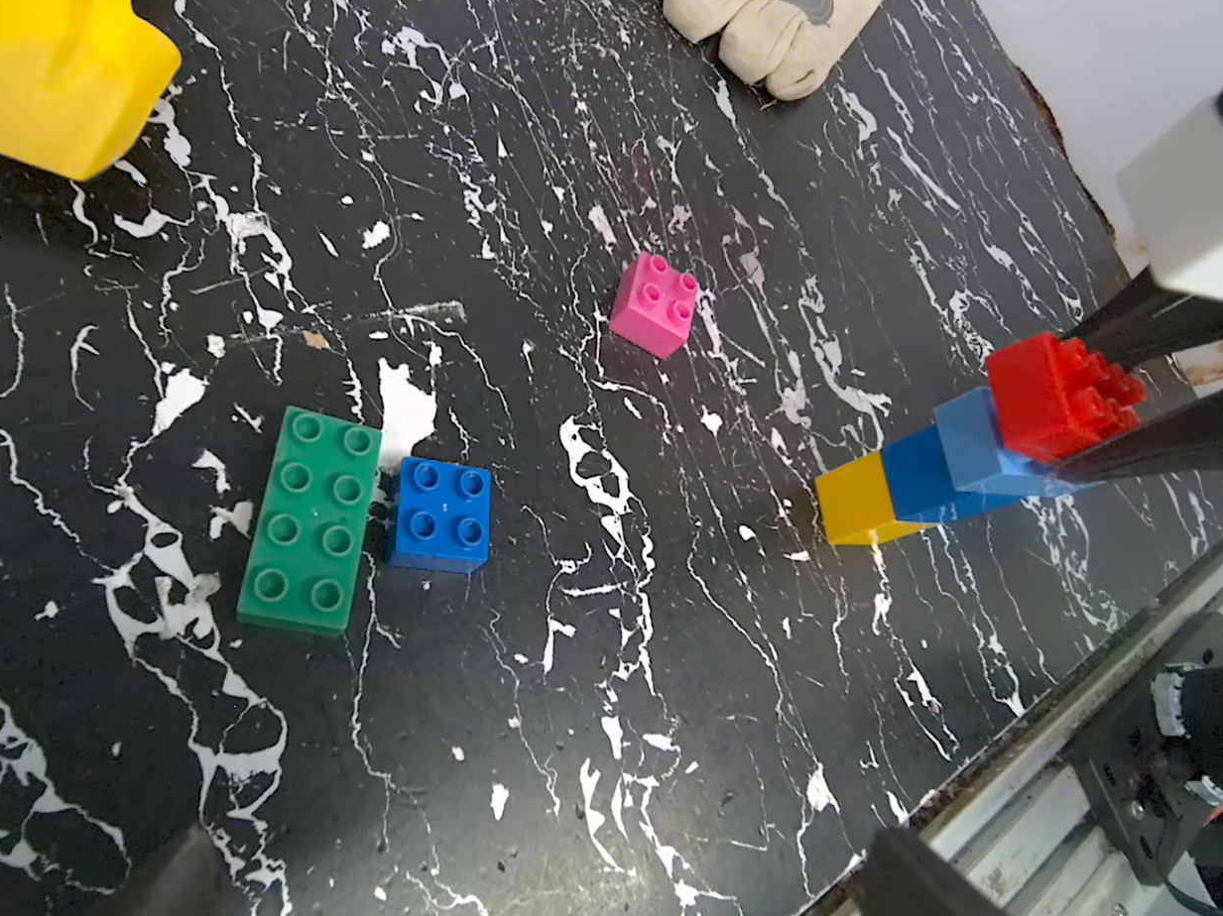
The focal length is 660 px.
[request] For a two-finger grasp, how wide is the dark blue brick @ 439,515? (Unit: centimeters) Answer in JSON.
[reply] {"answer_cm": 3}
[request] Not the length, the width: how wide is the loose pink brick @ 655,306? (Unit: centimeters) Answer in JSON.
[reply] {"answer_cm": 4}
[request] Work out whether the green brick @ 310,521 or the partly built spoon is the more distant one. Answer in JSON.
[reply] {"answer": "partly built spoon"}
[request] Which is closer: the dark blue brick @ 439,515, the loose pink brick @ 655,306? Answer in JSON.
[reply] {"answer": "dark blue brick"}
